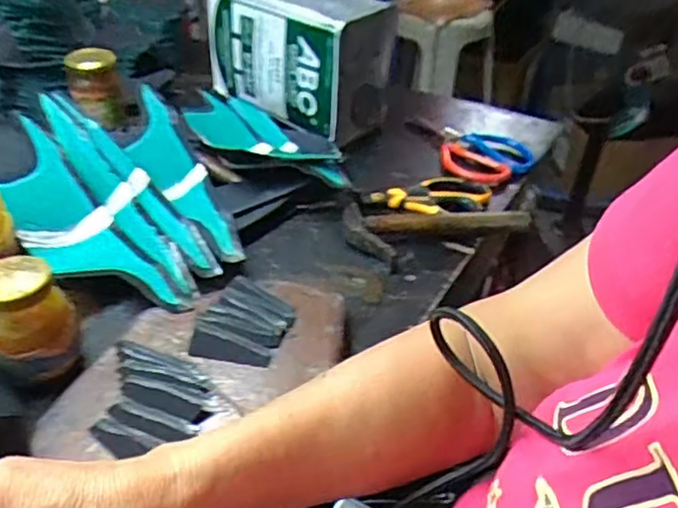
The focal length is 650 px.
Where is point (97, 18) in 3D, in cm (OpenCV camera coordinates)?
(-40.2, -39.2, 106.5)

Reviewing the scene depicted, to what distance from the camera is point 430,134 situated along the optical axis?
85.4cm

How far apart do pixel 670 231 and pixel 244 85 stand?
2.210ft

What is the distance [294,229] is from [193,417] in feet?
0.890

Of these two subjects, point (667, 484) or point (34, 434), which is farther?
point (34, 434)

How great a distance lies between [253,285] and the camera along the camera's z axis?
564mm

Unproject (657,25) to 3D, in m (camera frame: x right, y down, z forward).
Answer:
(0.681, -0.489, 1.479)

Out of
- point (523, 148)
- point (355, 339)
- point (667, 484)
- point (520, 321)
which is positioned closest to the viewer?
point (667, 484)

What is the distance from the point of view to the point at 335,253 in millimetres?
633

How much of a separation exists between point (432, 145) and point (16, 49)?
21.40 inches

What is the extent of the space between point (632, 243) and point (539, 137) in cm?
56.6

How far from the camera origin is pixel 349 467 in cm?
34.8

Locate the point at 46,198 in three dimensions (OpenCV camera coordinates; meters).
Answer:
(-0.284, -0.054, 0.609)

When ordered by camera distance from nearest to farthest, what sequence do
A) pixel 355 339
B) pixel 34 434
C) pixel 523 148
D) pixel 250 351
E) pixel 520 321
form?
pixel 520 321 → pixel 34 434 → pixel 250 351 → pixel 355 339 → pixel 523 148

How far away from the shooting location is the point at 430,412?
1.196 feet

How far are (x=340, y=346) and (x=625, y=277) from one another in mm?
271

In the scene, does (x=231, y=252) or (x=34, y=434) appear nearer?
(x=34, y=434)

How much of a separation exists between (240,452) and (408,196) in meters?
0.431

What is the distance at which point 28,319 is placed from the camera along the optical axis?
454mm

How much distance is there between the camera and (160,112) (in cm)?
72.8

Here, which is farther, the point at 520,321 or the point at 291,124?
the point at 291,124

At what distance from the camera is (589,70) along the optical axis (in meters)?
1.649

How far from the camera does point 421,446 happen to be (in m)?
0.363
